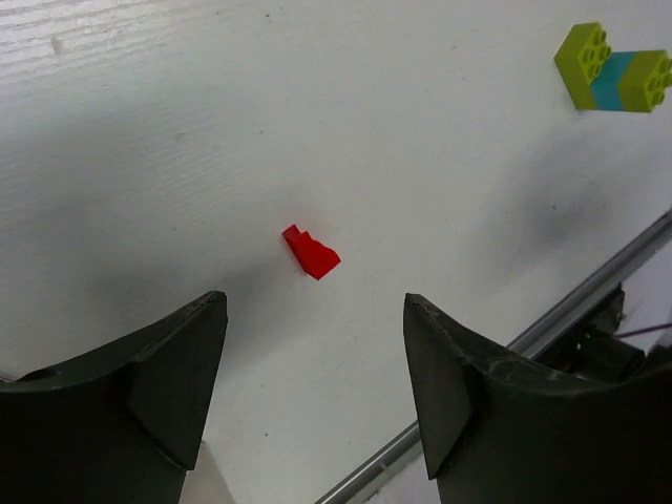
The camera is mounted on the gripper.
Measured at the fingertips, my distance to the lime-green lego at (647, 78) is 315 millimetres.
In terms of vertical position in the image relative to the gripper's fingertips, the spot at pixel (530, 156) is further up.
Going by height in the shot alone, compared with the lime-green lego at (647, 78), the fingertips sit lower.
